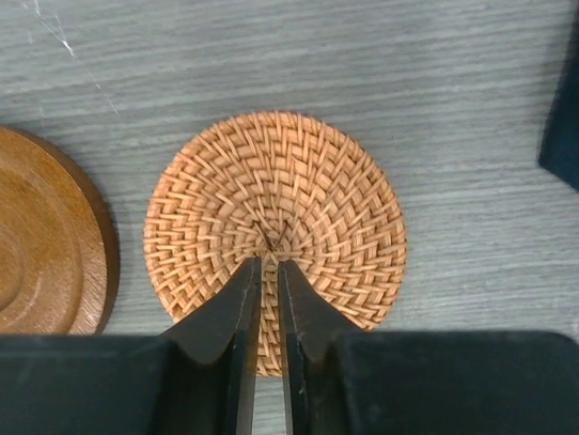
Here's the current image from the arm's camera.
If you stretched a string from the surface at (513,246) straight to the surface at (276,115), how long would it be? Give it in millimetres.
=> 102
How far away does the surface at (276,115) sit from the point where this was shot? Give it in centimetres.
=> 15.1
